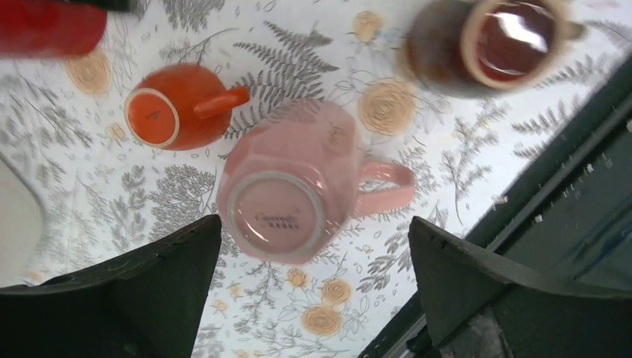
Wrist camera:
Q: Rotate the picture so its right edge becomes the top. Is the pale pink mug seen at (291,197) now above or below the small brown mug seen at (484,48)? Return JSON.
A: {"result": "below"}
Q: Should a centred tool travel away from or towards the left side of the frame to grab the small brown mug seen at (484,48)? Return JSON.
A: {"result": "away from"}
